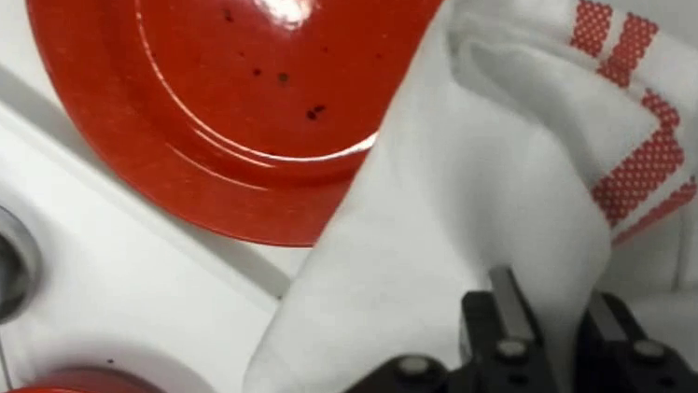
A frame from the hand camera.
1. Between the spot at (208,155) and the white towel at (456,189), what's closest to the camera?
The white towel at (456,189) is in front.
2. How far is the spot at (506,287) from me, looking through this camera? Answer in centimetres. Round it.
Looks like 16 centimetres.
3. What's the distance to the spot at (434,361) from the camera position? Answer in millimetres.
119 millimetres, roughly.
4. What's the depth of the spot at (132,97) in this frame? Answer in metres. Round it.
The depth is 0.41 metres.
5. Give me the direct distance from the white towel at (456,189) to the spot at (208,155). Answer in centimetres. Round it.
I'd say 29 centimetres.
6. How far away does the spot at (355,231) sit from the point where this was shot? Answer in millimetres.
169 millimetres, roughly.
